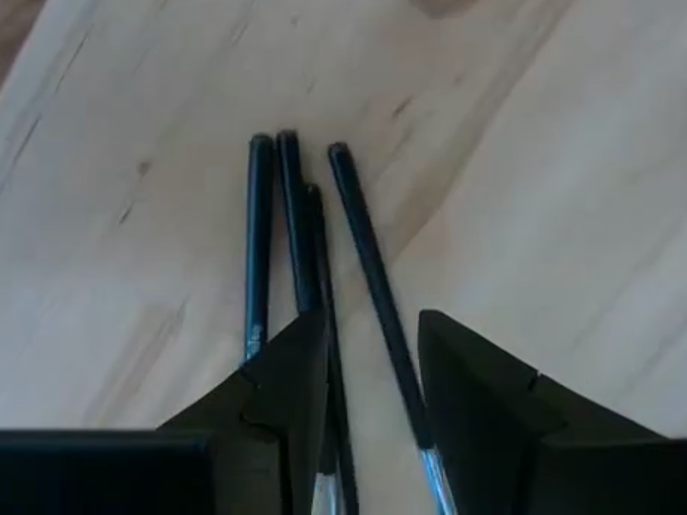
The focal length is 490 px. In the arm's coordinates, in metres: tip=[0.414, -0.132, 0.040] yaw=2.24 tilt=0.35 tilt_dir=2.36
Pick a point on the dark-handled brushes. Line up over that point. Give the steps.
Dark-handled brushes: at (295, 232)
Where the gripper would land: (334, 294)
Gap right in the image ≈ -0.012 m
Gap up in the image ≈ 0.021 m
Image right, in the arm's axes = (cos(yaw), sin(yaw)) = (cos(2.24), sin(2.24)) = (-0.620, 0.784)
Image up, in the arm's axes = (-sin(yaw), cos(yaw)) = (-0.784, -0.620)
Move = gap right · image right + gap up · image up = -0.012 · (-0.620, 0.784) + 0.021 · (-0.784, -0.620) = (-0.009, -0.022) m
Target = tip + move = (0.414, -0.132) + (-0.009, -0.022) = (0.405, -0.154) m
Distance to move = √((-0.009)² + (-0.022)²) = 0.024 m
Lined up to begin with (within 0.02 m)? 0.024 ≥ 0.02, so no
